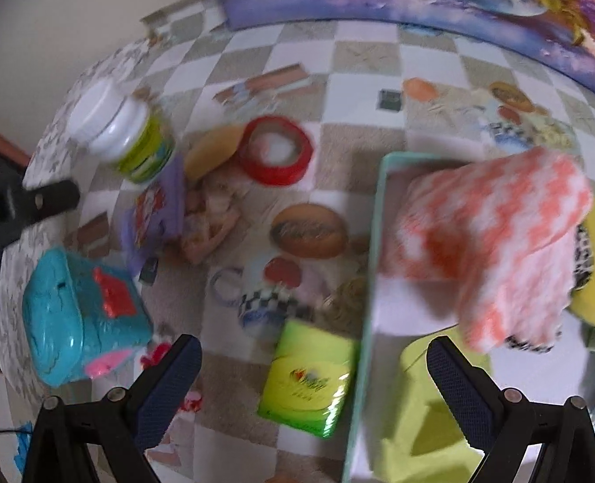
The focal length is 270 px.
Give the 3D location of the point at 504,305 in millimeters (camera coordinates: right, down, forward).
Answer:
(109, 33, 110)

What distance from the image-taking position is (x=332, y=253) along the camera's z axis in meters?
0.177

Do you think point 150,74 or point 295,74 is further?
point 150,74

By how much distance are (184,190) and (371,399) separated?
0.180m

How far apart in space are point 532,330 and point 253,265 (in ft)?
0.613

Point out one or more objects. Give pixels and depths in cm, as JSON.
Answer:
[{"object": "teal tray", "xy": [376, 220], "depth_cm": 14.4}, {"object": "folded lime cloth", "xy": [427, 445], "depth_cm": 10.8}, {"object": "pink-and-white checked cloth", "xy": [502, 246], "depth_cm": 9.1}, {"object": "green tissue pack", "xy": [309, 381], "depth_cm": 13.6}]

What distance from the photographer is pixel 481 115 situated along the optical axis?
180mm

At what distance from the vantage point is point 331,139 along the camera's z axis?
0.654 ft

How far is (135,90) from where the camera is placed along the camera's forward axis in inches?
11.33

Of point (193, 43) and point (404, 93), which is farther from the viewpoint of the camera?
point (193, 43)

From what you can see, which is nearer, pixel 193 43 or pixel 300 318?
pixel 300 318

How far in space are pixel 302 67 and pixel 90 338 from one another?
282 mm

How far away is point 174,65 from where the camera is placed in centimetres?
28.2

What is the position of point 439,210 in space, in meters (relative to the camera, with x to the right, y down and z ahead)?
(0.064, -0.015, 0.110)

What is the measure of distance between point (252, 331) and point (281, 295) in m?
0.032

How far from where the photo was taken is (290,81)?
225 millimetres

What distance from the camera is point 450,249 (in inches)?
4.78

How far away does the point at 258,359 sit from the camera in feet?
0.554
